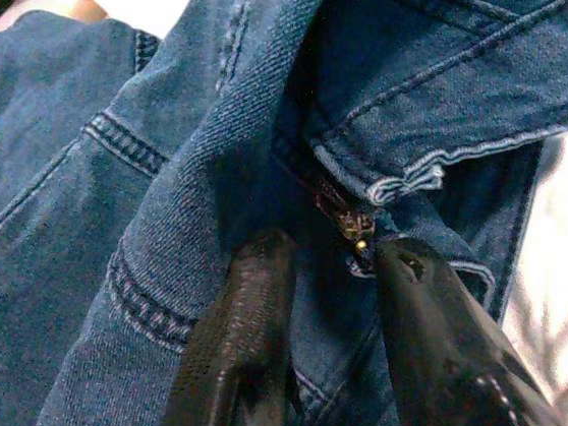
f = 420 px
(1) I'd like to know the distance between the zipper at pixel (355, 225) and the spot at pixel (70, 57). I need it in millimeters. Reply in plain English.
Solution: The 3D distance between the zipper at pixel (355, 225) and the spot at pixel (70, 57) comes to 178 millimetres.
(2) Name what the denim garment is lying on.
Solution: A white surface
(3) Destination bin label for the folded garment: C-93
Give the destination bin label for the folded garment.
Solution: C-93
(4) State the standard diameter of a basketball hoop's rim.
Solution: 18 inches (about 46 cm)
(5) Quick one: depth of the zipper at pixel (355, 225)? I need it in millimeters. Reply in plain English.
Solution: Relative to the camera, the zipper at pixel (355, 225) sits at a depth of 101 millimetres.
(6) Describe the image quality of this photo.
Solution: Grainy and somewhat soft
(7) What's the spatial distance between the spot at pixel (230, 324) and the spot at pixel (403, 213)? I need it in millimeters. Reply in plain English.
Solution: The Euclidean distance from the spot at pixel (230, 324) to the spot at pixel (403, 213) measures 58 millimetres.
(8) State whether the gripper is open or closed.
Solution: The gripper is open, with a gap between its two dark fingers.
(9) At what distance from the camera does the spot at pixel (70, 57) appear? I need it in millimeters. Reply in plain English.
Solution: The spot at pixel (70, 57) lies at roughly 204 millimetres from the camera.
